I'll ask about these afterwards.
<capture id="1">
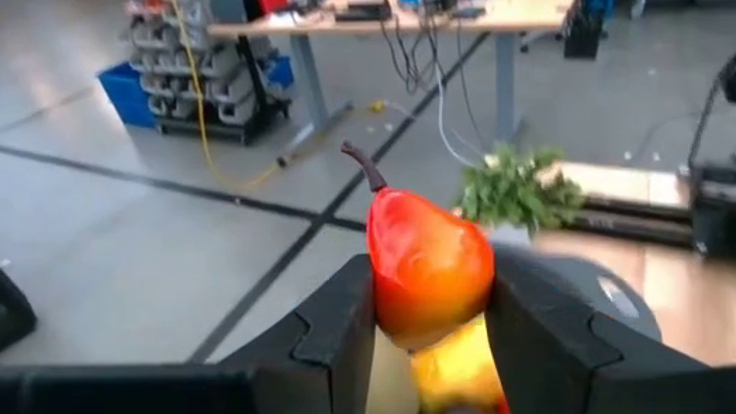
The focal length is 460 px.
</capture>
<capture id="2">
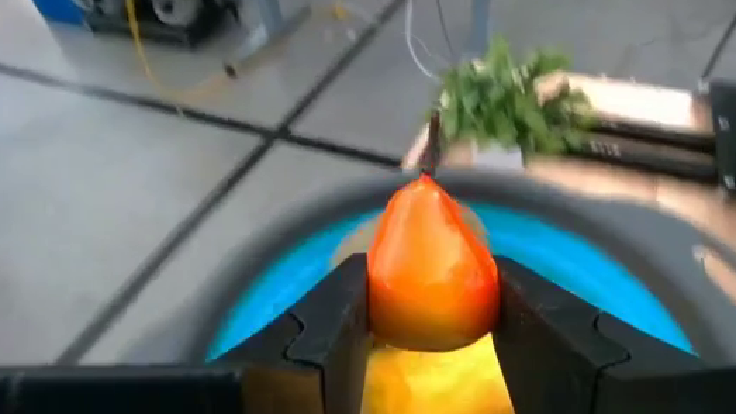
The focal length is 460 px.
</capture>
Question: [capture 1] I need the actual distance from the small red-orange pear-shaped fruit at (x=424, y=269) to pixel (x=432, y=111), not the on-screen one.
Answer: 3.0 meters.

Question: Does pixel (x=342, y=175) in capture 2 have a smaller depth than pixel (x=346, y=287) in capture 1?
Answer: No.

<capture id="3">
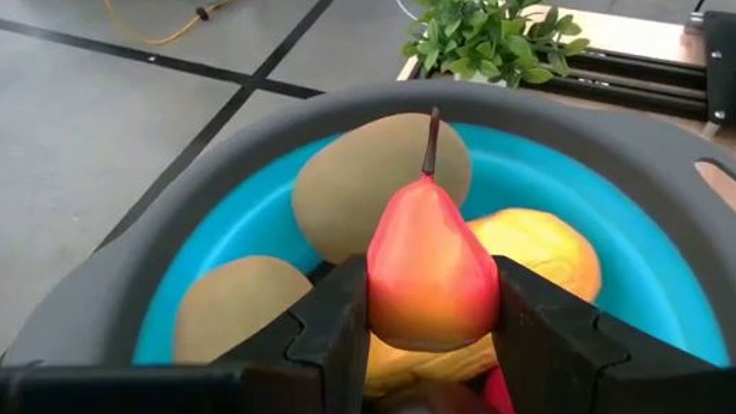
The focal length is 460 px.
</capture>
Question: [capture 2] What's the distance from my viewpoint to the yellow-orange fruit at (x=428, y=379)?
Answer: 0.2 meters.

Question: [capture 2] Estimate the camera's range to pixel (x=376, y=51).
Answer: 2.5 meters.

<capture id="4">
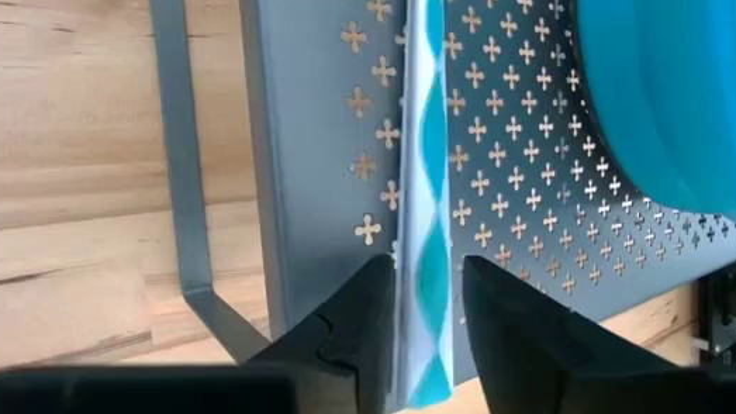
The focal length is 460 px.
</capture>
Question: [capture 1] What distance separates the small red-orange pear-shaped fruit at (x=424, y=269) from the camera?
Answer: 0.1 meters.

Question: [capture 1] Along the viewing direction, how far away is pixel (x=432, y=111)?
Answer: 3.0 meters.

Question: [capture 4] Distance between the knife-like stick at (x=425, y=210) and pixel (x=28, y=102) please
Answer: 0.2 meters.

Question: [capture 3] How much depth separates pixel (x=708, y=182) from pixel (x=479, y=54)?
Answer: 0.3 meters.

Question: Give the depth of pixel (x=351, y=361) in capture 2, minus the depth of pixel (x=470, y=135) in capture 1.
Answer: -2.6 meters.

